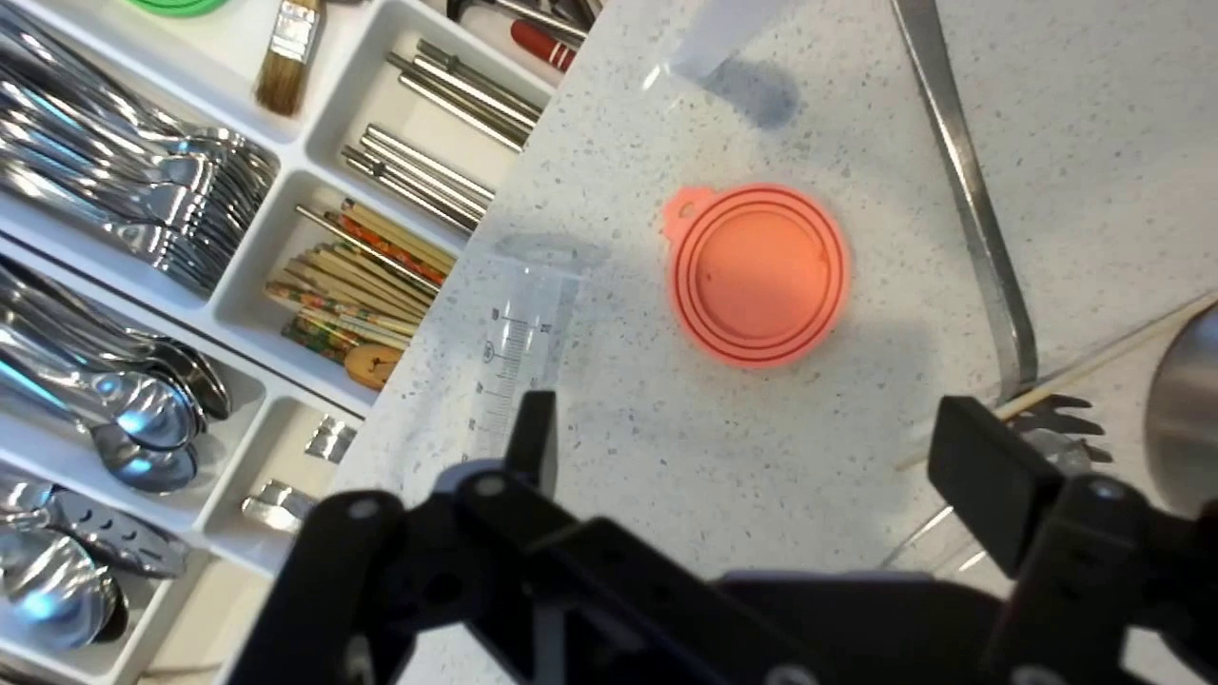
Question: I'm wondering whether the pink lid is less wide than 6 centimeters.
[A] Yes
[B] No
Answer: B

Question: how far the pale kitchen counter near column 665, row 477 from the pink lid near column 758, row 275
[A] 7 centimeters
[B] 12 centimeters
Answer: B

